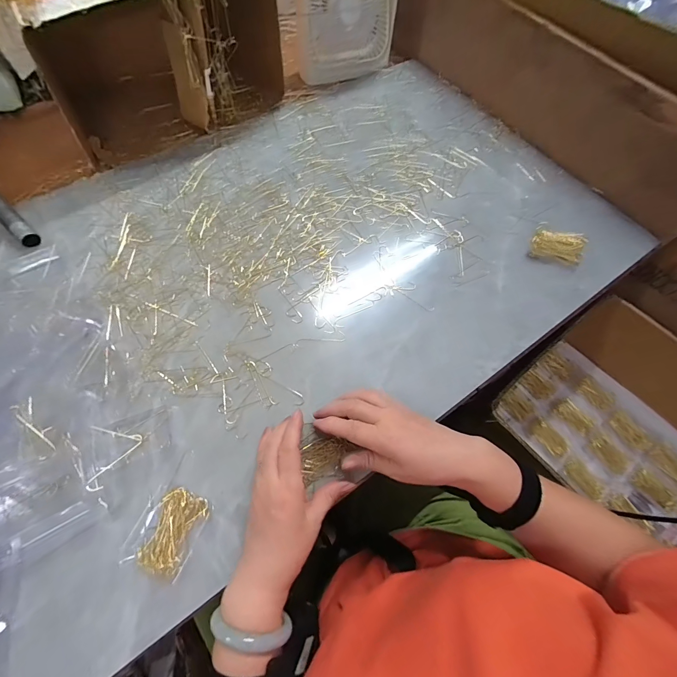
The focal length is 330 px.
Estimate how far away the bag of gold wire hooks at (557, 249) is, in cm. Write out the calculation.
Opposite edges: (530, 241), (583, 251)
Physical span ≈ 8.3 cm
Span in the image = √((583 - 530)² + (251 - 241)²) = 54 px
Distance from the camera = focal length · physical span / span in the image = 330 · 8.3 / 54 = 50.7 cm
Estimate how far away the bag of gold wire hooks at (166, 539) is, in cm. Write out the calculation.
Opposite edges: (192, 492), (148, 573)
Physical span ≈ 9.0 cm
Span in the image = √((192 - 148)² + (573 - 492)²) = 92 px
Distance from the camera = focal length · physical span / span in the image = 330 · 9.0 / 92 = 32.3 cm
